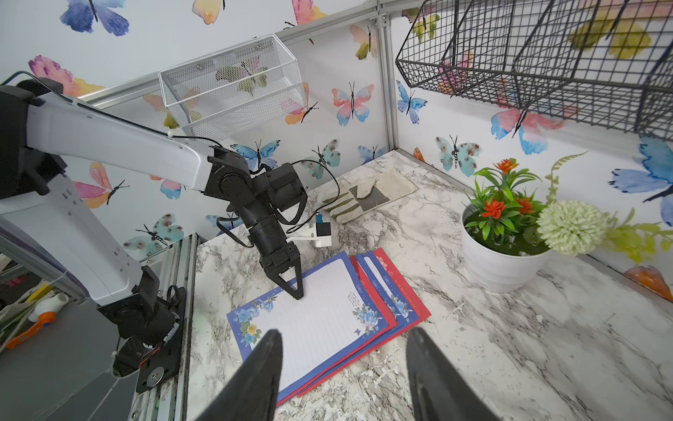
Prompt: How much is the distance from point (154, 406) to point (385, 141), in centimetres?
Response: 86.8

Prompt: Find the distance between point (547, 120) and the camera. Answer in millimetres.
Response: 415

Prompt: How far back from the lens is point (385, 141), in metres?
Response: 0.871

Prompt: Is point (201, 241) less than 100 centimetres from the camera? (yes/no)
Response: Yes

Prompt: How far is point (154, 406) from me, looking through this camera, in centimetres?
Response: 39.2

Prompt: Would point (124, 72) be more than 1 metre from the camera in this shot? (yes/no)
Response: No

